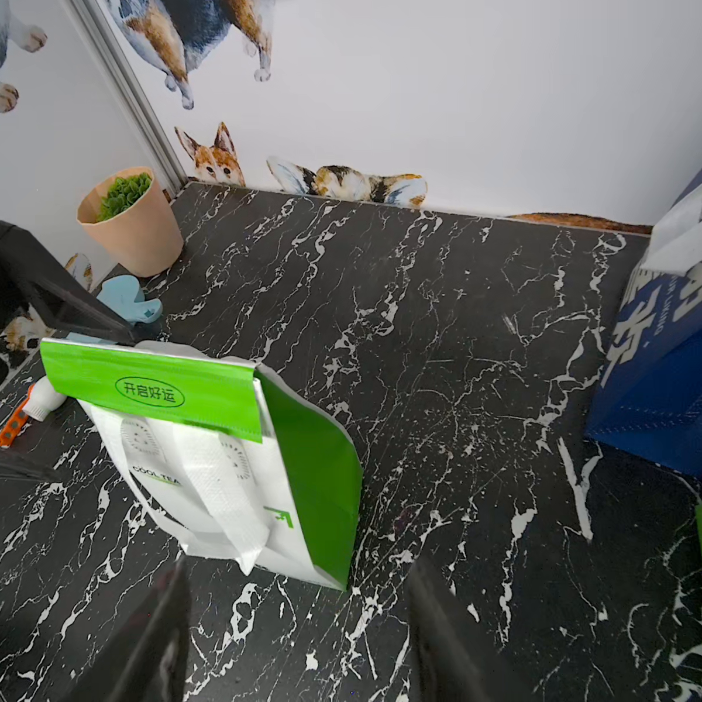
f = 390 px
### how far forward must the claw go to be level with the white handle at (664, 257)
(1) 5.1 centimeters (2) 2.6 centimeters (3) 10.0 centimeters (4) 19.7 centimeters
4

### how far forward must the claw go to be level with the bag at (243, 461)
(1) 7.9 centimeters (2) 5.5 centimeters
1

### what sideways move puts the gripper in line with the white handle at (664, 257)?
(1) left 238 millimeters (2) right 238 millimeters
2

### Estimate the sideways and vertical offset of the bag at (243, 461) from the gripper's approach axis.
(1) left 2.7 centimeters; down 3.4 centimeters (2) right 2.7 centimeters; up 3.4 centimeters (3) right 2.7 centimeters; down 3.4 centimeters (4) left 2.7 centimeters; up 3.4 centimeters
1

